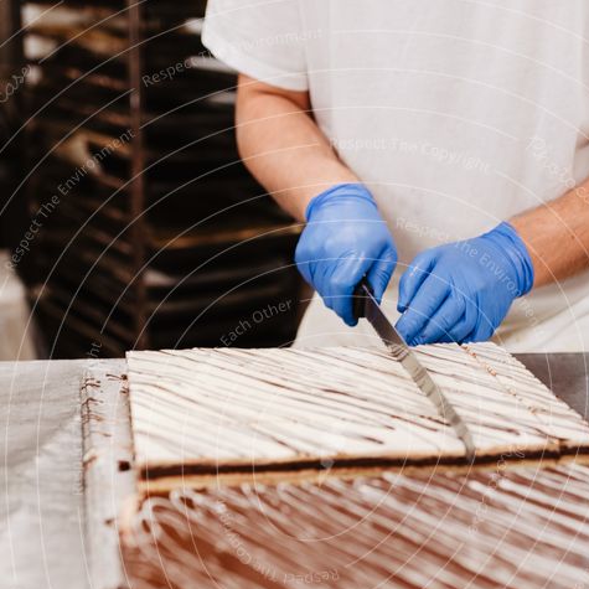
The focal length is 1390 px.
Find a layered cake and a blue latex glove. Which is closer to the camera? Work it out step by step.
Layered cake: pixel (332, 411), depth ≈ 108.4 cm
Blue latex glove: pixel (345, 247), depth ≈ 123.0 cm
Comparison: 108.4 < 123.0
Closer to the camera: layered cake
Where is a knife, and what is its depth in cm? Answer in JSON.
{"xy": [411, 363], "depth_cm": 115.0}
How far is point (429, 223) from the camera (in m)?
1.358
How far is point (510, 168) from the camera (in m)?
1.326
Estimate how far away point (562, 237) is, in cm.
126.7
